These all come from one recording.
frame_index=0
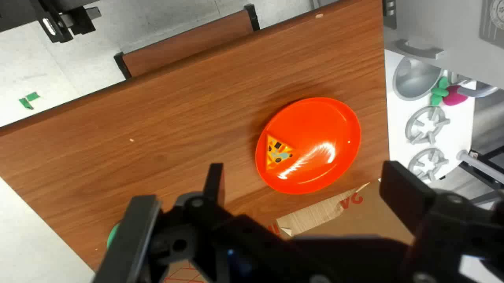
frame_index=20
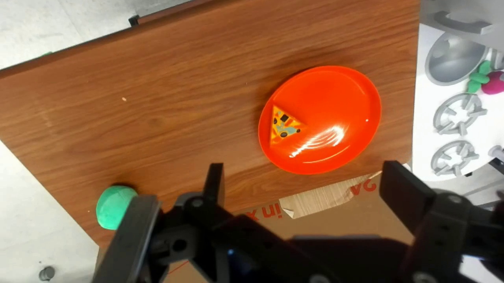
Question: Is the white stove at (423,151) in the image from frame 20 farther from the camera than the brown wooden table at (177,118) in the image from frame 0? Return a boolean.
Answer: True

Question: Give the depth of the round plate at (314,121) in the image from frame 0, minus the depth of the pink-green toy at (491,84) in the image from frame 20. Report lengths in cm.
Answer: -33.9 centimetres

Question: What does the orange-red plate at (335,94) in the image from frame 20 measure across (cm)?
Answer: About 19.1 centimetres

